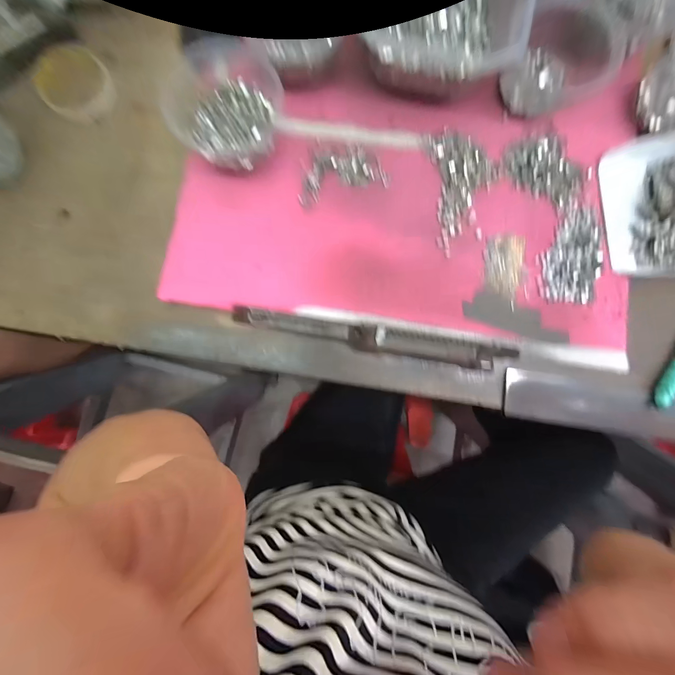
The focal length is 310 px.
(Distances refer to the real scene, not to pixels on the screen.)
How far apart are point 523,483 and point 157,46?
0.82 metres

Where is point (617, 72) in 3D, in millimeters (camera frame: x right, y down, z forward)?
(330, -312, 361)

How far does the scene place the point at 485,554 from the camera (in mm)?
484

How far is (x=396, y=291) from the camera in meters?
0.35

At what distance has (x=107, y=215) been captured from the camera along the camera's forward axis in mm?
351

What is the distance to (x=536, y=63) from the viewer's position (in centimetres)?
36.0

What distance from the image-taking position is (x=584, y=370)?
0.34 meters

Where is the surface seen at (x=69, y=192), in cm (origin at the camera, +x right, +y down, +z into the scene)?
(-30.9, -16.7, 35.3)

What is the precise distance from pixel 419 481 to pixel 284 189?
0.53m

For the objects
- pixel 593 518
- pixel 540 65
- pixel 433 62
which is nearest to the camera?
pixel 433 62

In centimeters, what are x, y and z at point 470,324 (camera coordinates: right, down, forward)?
(15.0, -1.5, 34.4)

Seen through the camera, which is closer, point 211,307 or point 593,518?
point 211,307

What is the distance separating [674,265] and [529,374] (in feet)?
0.66

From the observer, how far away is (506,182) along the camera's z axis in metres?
0.36

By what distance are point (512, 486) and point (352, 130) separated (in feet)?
1.94

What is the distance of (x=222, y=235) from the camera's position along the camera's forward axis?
1.081ft

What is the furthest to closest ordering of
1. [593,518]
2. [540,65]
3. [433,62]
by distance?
1. [593,518]
2. [540,65]
3. [433,62]

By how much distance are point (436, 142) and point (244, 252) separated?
0.26 m

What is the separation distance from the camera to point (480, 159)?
35.6 centimetres

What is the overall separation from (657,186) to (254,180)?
0.46 meters

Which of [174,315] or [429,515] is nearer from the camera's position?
[174,315]

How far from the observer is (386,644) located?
217 mm
